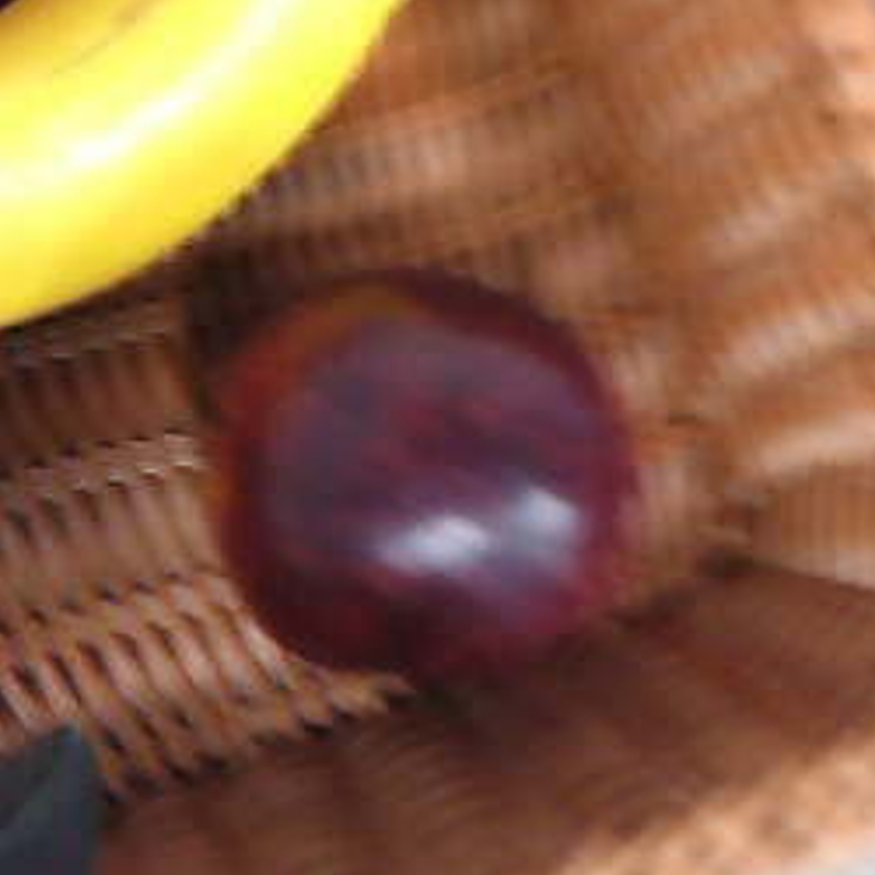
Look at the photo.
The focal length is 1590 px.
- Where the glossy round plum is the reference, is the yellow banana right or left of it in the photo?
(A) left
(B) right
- A
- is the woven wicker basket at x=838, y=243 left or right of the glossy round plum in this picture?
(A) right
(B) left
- A
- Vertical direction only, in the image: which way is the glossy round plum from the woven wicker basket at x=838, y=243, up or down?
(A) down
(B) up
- A
